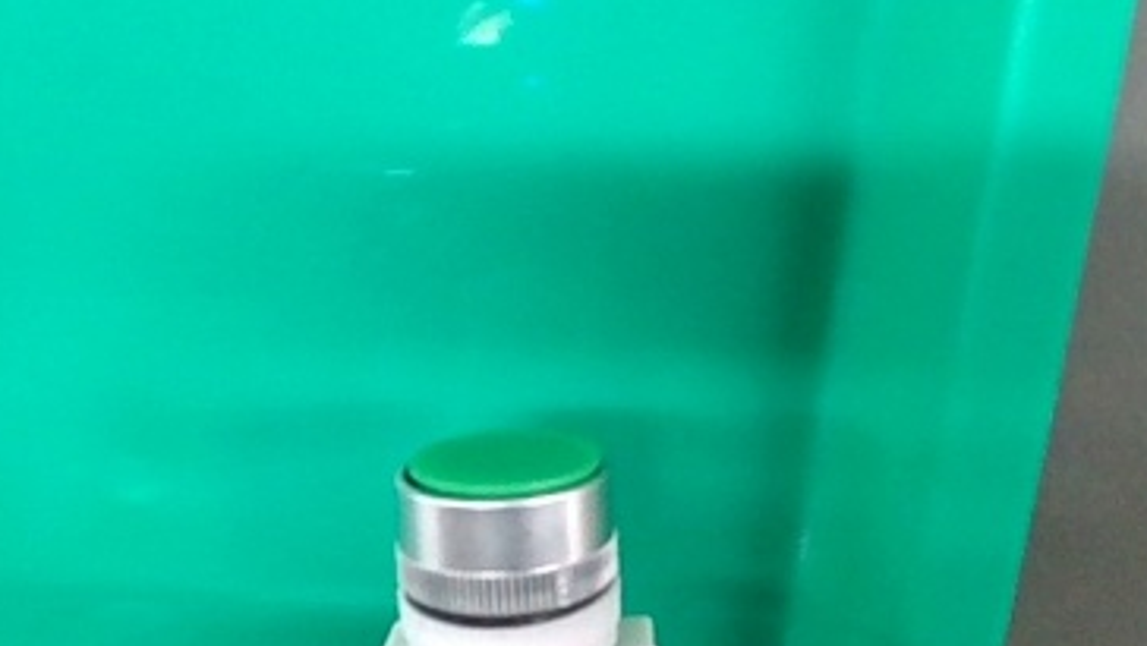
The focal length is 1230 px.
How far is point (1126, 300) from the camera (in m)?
0.187
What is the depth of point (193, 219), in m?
0.179
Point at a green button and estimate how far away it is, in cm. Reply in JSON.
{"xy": [489, 467], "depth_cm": 15.1}
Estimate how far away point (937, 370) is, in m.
0.162
